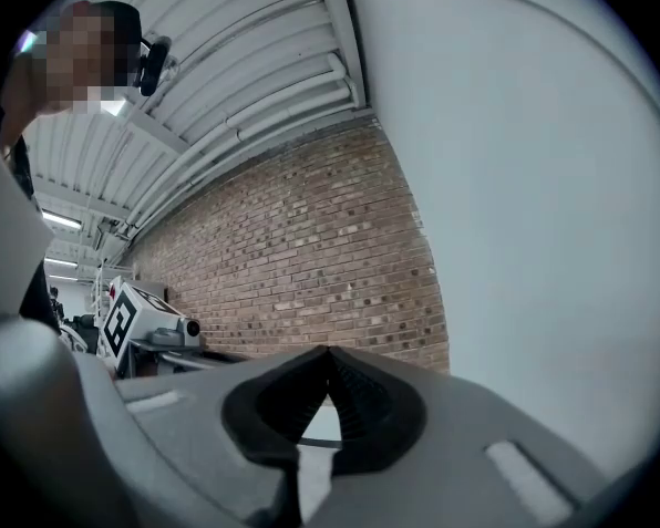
Input: How far does the camera sit from the surface at (204, 195)? (Unit: centimetres) No need to be exact.
Output: In this image, the depth of the surface at (204, 195) is roughly 150 cm.
Input: how far the surface at (238, 137) from the surface at (270, 298)
(Unit: centimetres) No need to be exact.
Output: distance from the surface at (238, 137) to the surface at (270, 298) is roughly 137 cm
Input: Is the surface at (178, 262) further back in the scene than the surface at (322, 112)? Reply YES or NO.
Output: YES
Input: Find the distance between the surface at (238, 137) and the camera. (Unit: centimetres) No need to be exact.
Output: The camera sees the surface at (238, 137) at a depth of 111 cm.
Input: camera to the surface at (267, 148) longer than camera to the surface at (270, 298)? Reply YES or NO.
Output: YES
Input: Estimate the camera's range to the surface at (189, 328). (Unit: centimetres) No need to be exact.
Output: In this image, the depth of the surface at (189, 328) is roughly 15 cm.
Input: Could you tell me how far apart the surface at (204, 195) and the surface at (267, 148) really are? (Unit: centimetres) No need to be exact.
Output: The distance separating the surface at (204, 195) and the surface at (267, 148) is roughly 87 cm.
Input: Say how far the surface at (189, 328) is from the surface at (322, 112). (Unit: centimetres) No need to be exact.
Output: From the surface at (189, 328) to the surface at (322, 112) it is 160 cm.
